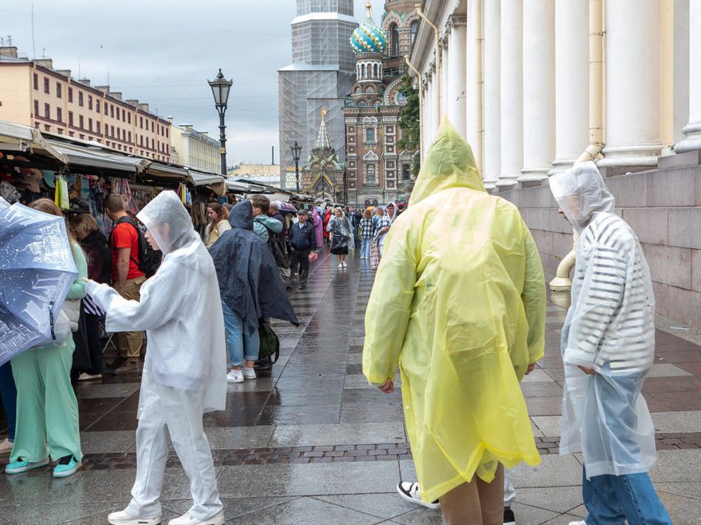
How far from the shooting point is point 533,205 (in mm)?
19169

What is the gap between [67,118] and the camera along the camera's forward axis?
77.5 m

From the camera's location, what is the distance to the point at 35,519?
15.1 feet

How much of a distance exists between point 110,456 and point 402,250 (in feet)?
10.4

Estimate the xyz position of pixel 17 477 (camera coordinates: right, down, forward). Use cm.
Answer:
(-205, 132, 536)

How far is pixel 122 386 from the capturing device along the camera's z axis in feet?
26.6

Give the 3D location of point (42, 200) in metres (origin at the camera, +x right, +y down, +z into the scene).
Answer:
(-2.15, -0.43, 6.09)

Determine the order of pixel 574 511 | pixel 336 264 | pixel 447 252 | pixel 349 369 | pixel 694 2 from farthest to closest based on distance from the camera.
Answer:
1. pixel 336 264
2. pixel 694 2
3. pixel 349 369
4. pixel 574 511
5. pixel 447 252

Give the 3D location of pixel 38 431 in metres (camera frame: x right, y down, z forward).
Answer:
(-1.98, 1.07, 5.54)

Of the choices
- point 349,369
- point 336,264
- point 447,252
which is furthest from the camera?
point 336,264

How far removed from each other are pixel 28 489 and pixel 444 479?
285 cm

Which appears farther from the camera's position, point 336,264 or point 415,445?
point 336,264

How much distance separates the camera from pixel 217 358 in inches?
183

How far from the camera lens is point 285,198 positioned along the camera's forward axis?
3578 cm

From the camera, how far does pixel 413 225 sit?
3.57 metres

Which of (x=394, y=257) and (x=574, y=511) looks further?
(x=574, y=511)

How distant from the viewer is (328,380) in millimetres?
8169

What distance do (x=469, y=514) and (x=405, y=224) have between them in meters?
1.20

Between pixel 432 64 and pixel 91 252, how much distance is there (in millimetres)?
40868

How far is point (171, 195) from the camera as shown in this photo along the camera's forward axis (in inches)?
178

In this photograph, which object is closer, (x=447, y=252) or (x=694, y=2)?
(x=447, y=252)

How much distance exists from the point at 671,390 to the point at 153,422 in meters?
4.23

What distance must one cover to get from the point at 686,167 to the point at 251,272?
5.43 metres
